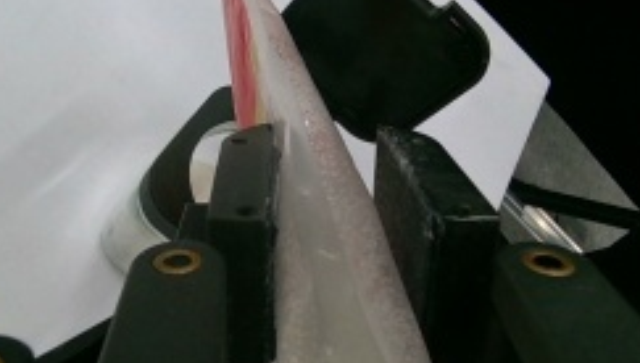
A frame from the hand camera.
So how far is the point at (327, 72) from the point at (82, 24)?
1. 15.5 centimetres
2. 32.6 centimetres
1. 15.5 centimetres
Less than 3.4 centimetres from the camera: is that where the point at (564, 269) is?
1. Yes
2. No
2. No
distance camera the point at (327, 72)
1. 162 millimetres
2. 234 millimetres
2. 234 millimetres
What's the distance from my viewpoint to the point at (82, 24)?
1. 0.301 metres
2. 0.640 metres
1. 0.301 metres
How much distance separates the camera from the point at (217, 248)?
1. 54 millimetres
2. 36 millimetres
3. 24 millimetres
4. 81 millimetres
4. 81 millimetres
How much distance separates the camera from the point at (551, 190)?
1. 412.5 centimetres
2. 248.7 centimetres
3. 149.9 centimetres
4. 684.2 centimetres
3. 149.9 centimetres
